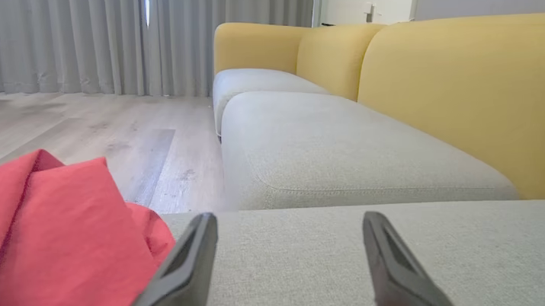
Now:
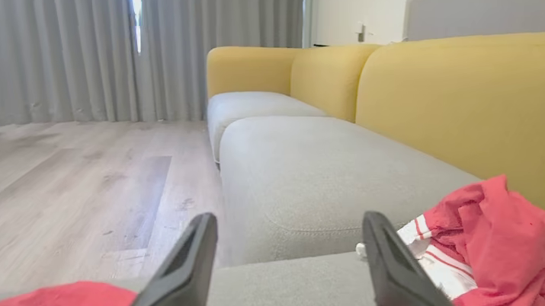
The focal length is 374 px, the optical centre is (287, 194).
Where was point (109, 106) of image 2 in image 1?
[116, 79]
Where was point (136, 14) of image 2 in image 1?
out of view
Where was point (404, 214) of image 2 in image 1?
[388, 179]
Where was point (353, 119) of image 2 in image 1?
[355, 97]
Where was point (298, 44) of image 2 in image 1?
[307, 23]
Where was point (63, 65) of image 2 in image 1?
[72, 36]
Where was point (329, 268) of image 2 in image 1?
[306, 213]
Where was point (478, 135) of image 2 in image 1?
[471, 113]
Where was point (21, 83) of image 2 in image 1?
[30, 52]
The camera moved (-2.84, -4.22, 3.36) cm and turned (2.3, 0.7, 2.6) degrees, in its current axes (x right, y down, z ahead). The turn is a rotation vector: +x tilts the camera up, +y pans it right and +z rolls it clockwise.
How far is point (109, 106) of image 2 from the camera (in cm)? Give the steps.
Match in image 1: (116, 79)
Lens distortion: small
Without the rotation = (116, 79) rotated by (-2.3, -0.7, -2.6) degrees = (108, 103)
Shift in y = 103 - 106 = -3 px, too small to triangulate
Depth by eye ≈ 332.5 cm
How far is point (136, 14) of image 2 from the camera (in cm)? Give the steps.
Match in image 1: out of view, so can't triangulate
Depth by eye ≈ 314.5 cm
